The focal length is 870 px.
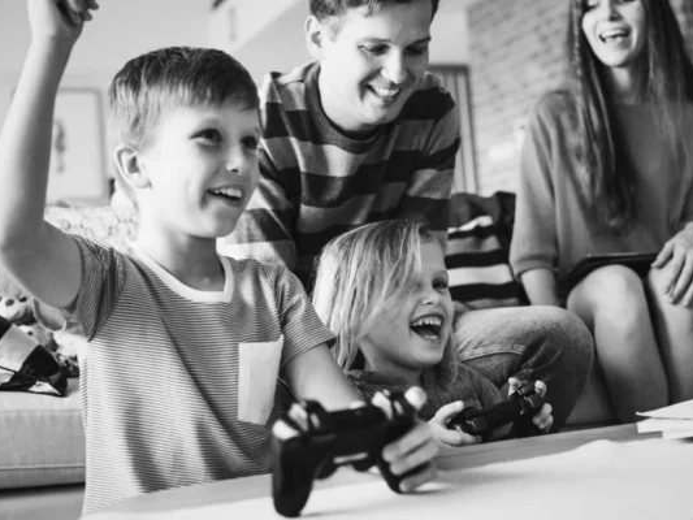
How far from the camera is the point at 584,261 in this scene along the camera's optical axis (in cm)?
176

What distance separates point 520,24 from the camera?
234 inches

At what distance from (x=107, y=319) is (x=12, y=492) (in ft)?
2.15

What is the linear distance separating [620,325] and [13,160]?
4.04ft

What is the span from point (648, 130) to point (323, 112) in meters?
0.83

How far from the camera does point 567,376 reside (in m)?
1.60

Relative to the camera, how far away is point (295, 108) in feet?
5.12

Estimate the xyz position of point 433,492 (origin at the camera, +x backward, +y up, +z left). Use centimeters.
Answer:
(-73, -20, -7)

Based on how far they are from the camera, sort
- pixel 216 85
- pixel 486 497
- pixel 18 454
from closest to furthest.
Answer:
pixel 486 497 → pixel 216 85 → pixel 18 454

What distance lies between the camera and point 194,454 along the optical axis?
0.99 meters

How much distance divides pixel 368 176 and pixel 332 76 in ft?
0.63

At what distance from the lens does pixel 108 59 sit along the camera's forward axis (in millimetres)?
7684

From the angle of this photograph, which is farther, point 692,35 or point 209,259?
point 692,35

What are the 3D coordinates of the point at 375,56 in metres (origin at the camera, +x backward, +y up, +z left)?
(-1.44, 0.33, -0.05)

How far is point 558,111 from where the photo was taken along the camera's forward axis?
1.98 meters

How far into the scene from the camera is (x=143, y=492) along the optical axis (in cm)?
98

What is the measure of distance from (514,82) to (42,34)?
5.57 metres

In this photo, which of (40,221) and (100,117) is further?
(100,117)

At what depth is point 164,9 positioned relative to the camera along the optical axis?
21.4 ft

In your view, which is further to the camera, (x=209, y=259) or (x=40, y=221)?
(x=209, y=259)

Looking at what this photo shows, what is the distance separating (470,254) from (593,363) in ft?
1.62

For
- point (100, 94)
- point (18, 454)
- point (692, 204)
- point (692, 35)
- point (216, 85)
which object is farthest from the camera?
point (100, 94)

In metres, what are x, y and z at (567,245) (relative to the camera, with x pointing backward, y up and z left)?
(-1.93, 0.03, -0.49)
